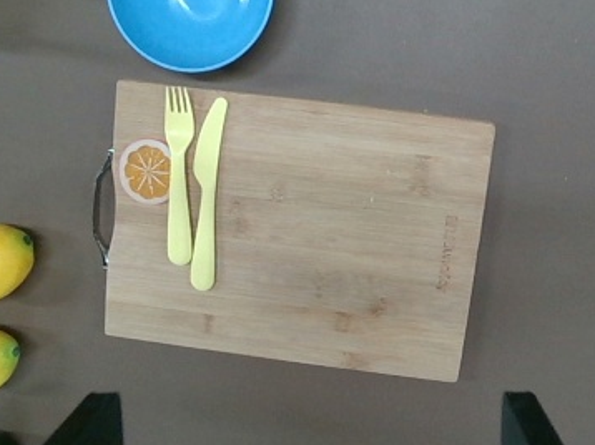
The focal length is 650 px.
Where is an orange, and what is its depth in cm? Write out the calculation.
Pixel: (143, 160)
Endpoints: (145, 140), (145, 203)
Size in the image = 203 - 140 = 63 px
True size ≈ 5.6 cm
Depth = focal length * true size / size in the image = 650 * 5.6 / 63 = 57.8 cm
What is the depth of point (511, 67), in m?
0.552
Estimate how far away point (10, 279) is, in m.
0.565
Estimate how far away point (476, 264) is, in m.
0.564
